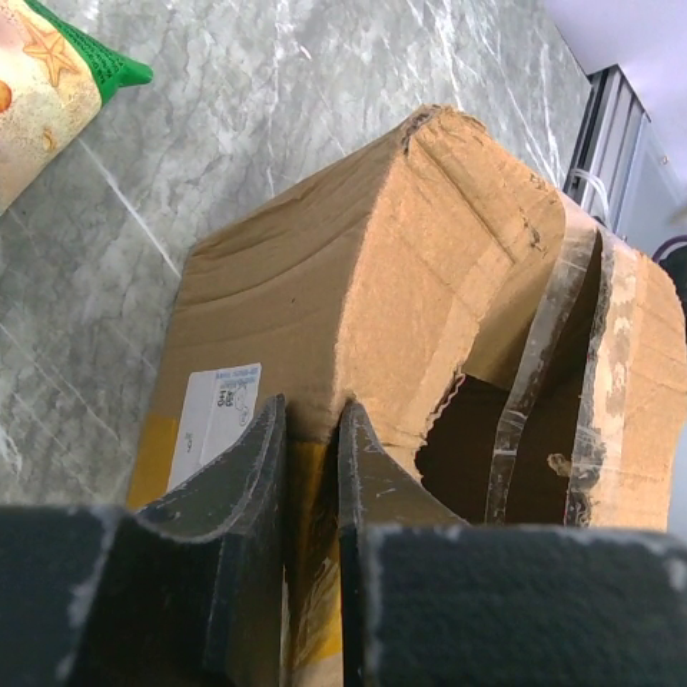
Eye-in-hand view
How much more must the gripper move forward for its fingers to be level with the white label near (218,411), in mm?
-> 22 millimeters
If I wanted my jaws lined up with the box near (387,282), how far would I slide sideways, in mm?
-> right: 17 millimeters
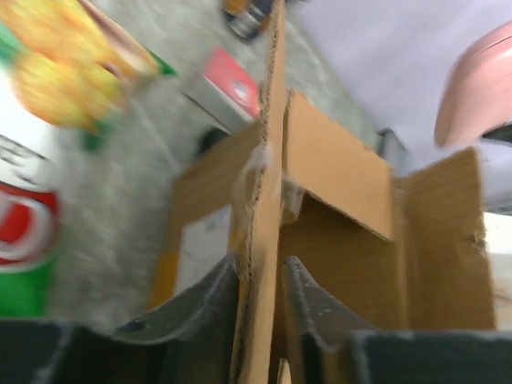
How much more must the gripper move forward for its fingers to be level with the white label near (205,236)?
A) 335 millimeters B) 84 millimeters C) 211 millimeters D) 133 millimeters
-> B) 84 millimeters
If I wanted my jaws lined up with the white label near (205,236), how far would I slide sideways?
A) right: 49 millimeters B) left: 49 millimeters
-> B) left: 49 millimeters
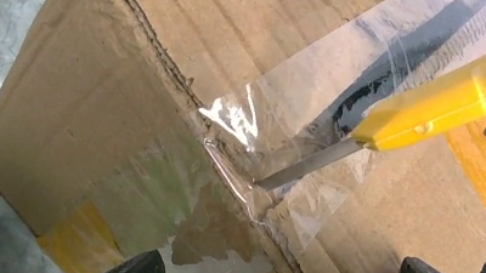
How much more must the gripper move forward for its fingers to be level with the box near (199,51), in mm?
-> 19 millimeters
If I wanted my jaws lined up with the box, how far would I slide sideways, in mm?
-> left: 18 millimeters
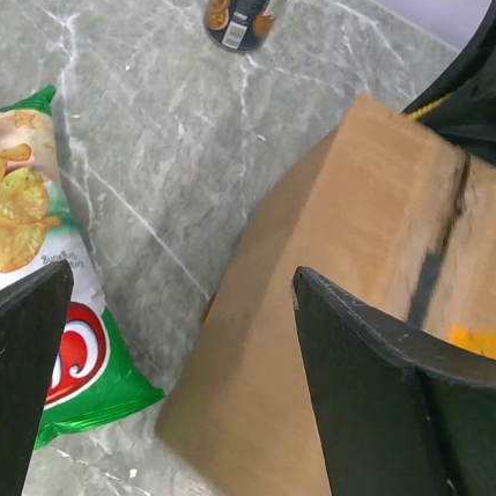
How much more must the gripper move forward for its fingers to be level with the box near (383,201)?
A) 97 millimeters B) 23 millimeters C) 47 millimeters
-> A) 97 millimeters
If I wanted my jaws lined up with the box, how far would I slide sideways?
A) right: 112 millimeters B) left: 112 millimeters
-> A) right: 112 millimeters
